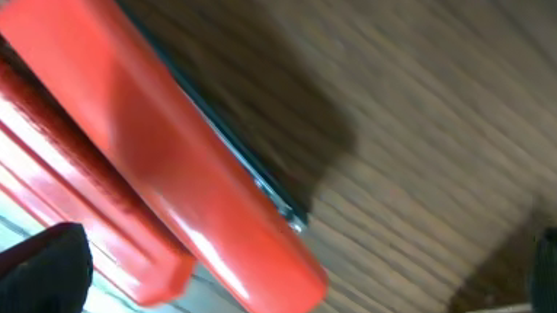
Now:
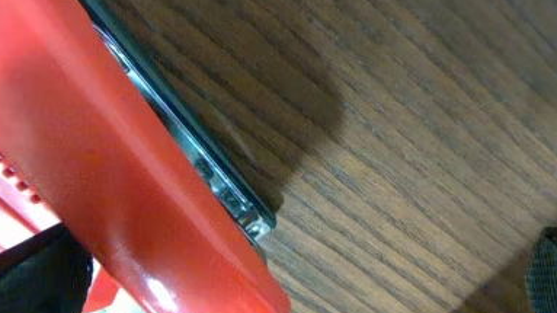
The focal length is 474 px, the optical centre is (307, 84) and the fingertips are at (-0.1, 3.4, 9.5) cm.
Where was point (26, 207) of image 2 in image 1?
[122, 216]
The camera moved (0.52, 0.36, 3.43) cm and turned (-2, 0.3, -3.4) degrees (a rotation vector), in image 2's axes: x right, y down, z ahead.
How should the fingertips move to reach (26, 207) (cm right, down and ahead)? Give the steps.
Match in image 1: (122, 216)
Lens distortion: small
With the camera's turn undone = (122, 216) rotated by (2, -0.3, 3.4) degrees = (114, 187)
Parallax in x = 114 - 26 = 88 px
Pixels from centre = 114 - 307 = -193 px
Depth = (focal length * move right - pixels from centre * move ahead) / parallax = (474 * 0.52 - (-193) * 3.43) / 88 = (246.48 - (-661.99)) / 88 = 908.47 / 88 = 10.3 cm
Right of the camera = (x - centre x) * depth / focal length = (26 - 307) * 10.3 / 474 = -6.1 cm
Down from the camera = (y - centre y) * depth / focal length = (207 - 84) * 10.3 / 474 = 2.7 cm
Offset = (right, down, depth) - fingertips = (-6.1, 2.7, 10.3) - (-0.1, 3.4, 9.5) = (-6.0, -0.7, 0.8) cm
Between the fingers? no
